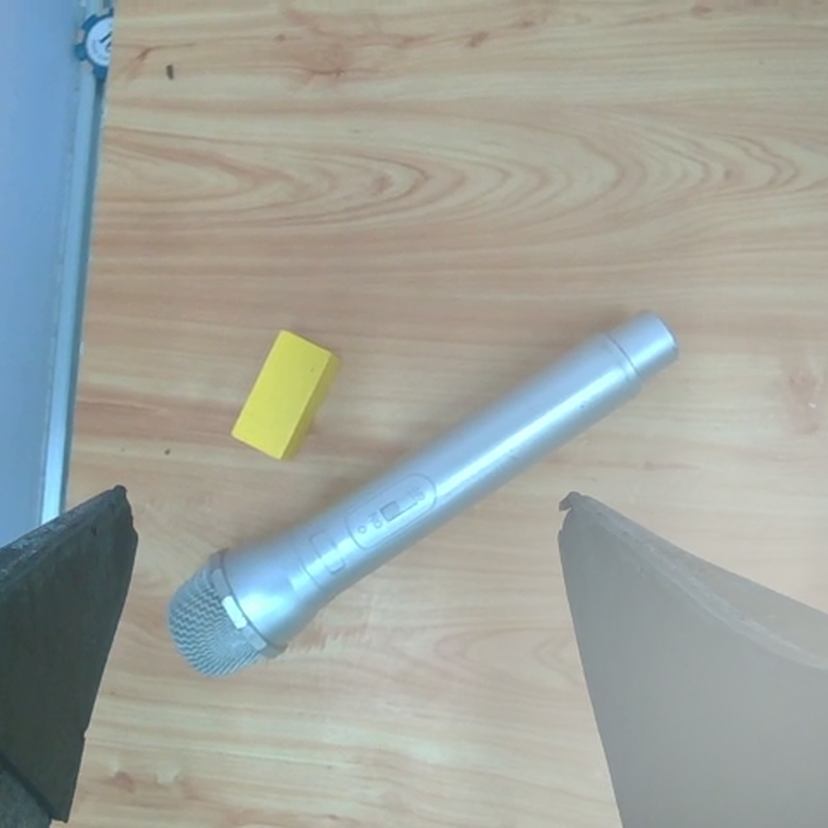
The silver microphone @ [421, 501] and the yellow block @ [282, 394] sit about 7.4 cm from each other.
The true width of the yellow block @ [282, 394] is 2.9 cm.
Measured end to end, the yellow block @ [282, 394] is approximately 5.1 cm.
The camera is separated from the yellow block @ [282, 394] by 31.4 cm.
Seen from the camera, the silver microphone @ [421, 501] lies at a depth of 29.5 cm.
